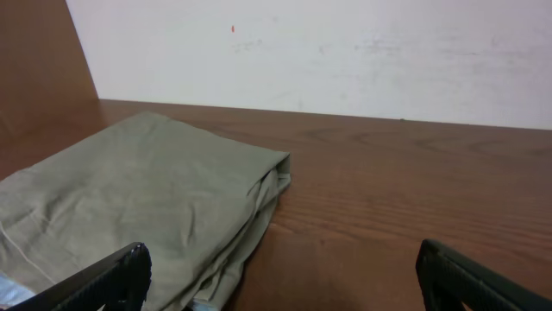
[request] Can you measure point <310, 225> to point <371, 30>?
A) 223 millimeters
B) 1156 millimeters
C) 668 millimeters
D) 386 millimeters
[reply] D
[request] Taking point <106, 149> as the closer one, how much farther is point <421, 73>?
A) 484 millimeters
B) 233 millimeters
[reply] B
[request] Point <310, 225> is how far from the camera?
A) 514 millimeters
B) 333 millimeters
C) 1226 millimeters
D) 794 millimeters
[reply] B
